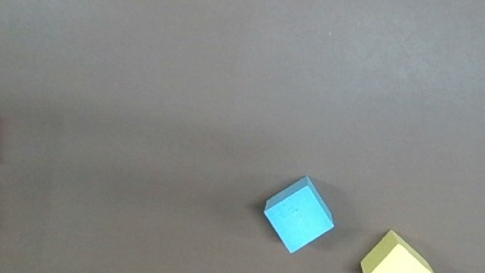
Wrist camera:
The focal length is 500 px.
### What's the camera's distance to the loose blue cube at (298, 214)? Give it in inches. Roughly is fine. Reply in plain English.
I'd estimate 23 inches.

### Test: the loose blue cube at (298, 214) width greater than 5 inches?
No

### What is the Euclidean distance between the loose blue cube at (298, 214) and the loose yellow cube at (399, 272)? Give it in inches. Roughly is fine. Reply in plain English.
I'd say 5 inches.

